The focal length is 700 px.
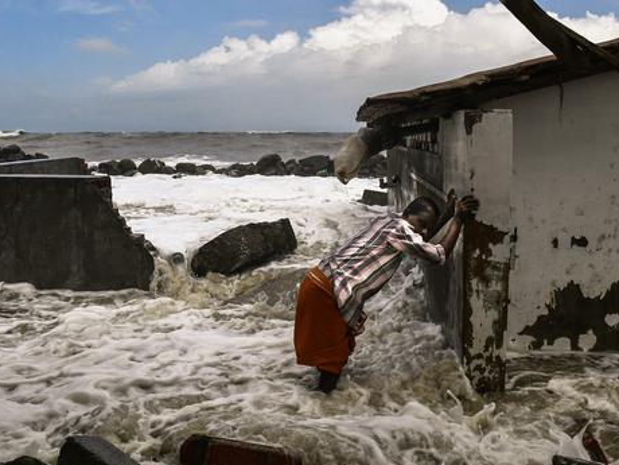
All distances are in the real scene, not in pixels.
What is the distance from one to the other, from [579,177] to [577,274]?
2.87ft

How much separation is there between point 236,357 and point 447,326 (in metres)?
1.96

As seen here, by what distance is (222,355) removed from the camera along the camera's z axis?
21.5 feet

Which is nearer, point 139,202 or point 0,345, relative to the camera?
point 0,345

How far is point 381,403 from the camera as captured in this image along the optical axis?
5249 mm

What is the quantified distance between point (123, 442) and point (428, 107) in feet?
11.7

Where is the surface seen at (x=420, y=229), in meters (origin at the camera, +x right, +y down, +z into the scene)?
(0.86, -0.02, 5.41)

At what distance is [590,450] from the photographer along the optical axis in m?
4.42

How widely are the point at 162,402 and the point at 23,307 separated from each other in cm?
341

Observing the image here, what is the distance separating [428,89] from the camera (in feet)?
18.1

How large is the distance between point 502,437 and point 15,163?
915 centimetres

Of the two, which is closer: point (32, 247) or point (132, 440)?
point (132, 440)

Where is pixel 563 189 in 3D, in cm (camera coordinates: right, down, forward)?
(226, -38, 622)

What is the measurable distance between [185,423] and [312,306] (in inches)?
48.7

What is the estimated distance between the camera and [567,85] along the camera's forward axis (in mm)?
6092

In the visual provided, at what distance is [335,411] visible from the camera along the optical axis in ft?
16.8

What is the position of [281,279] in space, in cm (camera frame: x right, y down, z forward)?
(-35, 60, 885)

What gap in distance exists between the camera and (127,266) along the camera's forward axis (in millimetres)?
8604

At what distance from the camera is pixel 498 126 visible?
203 inches

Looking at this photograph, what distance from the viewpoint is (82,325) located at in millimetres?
7393

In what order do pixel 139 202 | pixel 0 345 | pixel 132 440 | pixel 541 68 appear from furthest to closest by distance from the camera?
pixel 139 202
pixel 0 345
pixel 541 68
pixel 132 440

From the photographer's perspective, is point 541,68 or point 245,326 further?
point 245,326

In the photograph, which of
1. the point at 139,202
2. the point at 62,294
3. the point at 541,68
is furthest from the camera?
the point at 139,202
